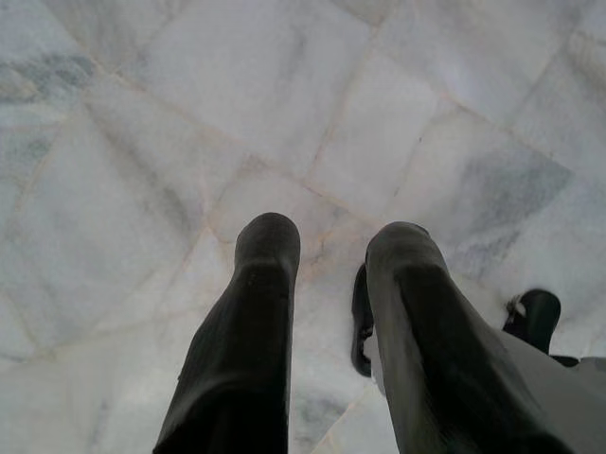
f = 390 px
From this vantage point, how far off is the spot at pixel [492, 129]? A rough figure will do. 65 centimeters
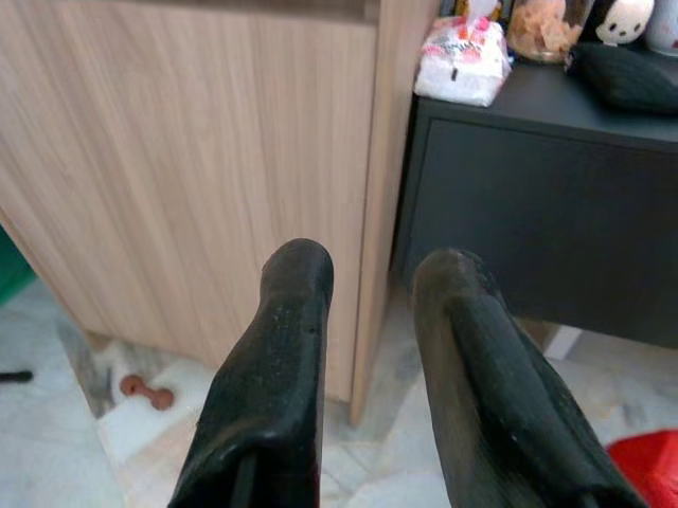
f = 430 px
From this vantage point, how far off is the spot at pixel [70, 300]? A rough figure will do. 75 centimeters
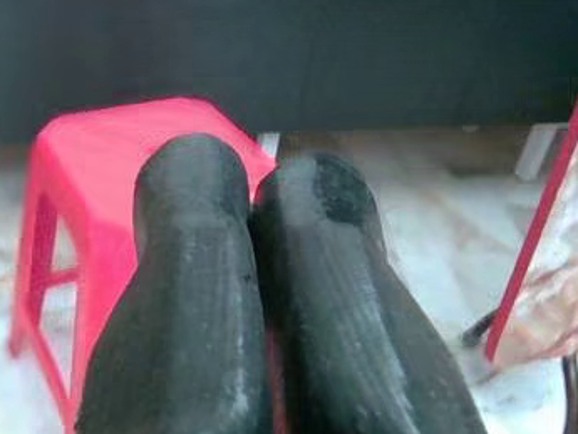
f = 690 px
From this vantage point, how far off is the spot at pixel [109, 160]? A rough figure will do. 80 centimeters
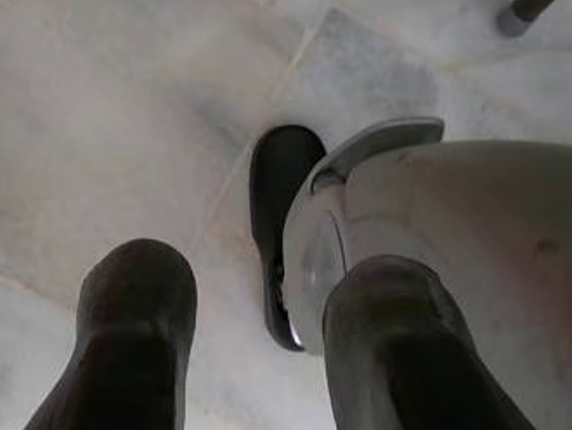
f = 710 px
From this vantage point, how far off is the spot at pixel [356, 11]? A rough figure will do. 61 centimeters
